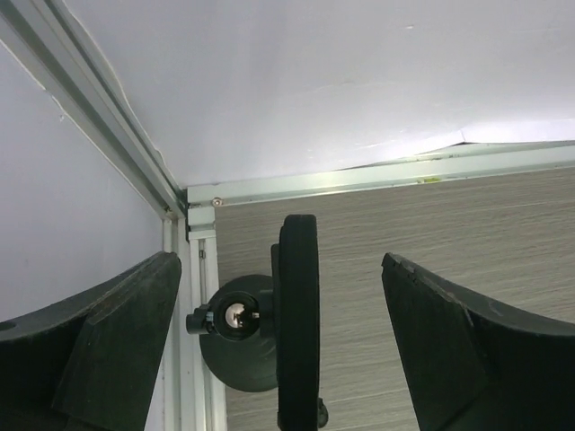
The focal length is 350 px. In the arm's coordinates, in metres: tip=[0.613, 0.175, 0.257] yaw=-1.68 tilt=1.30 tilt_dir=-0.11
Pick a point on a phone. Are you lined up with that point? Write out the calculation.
Phone: pixel (298, 324)
Where the gripper would land if it went straight down: (280, 260)
Gap right in the image ≈ 0.006 m
Gap up in the image ≈ -0.029 m
Image right, in the arm's axes = (cos(yaw), sin(yaw)) = (cos(-1.68), sin(-1.68)) = (-0.109, -0.994)
Image up, in the arm's axes = (-sin(yaw), cos(yaw)) = (0.994, -0.109)
Move = gap right × image right + gap up × image up = 0.006 × (-0.109, -0.994) + (-0.029) × (0.994, -0.109) = (-0.029, -0.003) m
Target = tip + move = (0.613, 0.175) + (-0.029, -0.003) = (0.584, 0.172) m
Distance to move = √((-0.029)² + (-0.003)²) = 0.029 m
Lined up (within 0.02 m)? 0.029 ≥ 0.02, so no
